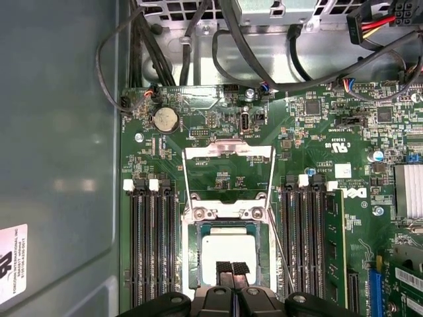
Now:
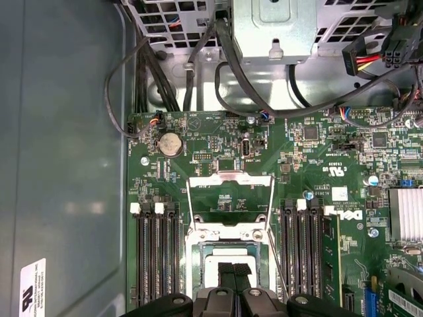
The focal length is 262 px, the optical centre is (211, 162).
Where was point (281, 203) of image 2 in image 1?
[281, 181]
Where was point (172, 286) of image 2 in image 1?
[168, 268]
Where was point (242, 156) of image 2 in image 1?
[241, 132]
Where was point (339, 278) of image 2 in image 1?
[343, 256]
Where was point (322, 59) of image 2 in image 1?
[324, 33]
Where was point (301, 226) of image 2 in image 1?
[303, 205]
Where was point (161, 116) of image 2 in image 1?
[156, 89]
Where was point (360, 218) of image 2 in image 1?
[364, 196]
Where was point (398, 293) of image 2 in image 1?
[406, 270]
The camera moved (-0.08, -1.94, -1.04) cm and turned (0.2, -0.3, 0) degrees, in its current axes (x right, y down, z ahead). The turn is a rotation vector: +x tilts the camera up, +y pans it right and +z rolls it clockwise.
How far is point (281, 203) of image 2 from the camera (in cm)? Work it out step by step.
In image 1: (281, 181)
Lens distortion: small
Corrected for the turn = (281, 181) rotated by (-0.2, 0.3, 0) degrees = (282, 182)
Shift in y = 182 - 203 = -21 px
Pixels from centre = 182 - 162 = 20 px
Depth = (focal length * move down - pixels from centre * move ahead) / shift = (262 * (-1.94) - 20 * (-1.04)) / (-21) = (-508.28 - (-20.8)) / (-21) = -487.48 / (-21) = 23.2 cm
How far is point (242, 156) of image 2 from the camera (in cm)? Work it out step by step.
In image 1: (241, 132)
Lens distortion: small
Corrected for the turn = (241, 132) rotated by (-0.2, 0.3, 0) degrees = (242, 133)
Shift in y = 133 - 156 = -23 px
Pixels from centre = 133 - 162 = -29 px
Depth = (focal length * move down - pixels from centre * move ahead) / shift = (262 * (-1.94) - (-29) * (-1.04)) / (-23) = (-508.28 - 30.16) / (-23) = -538.44 / (-23) = 23.4 cm
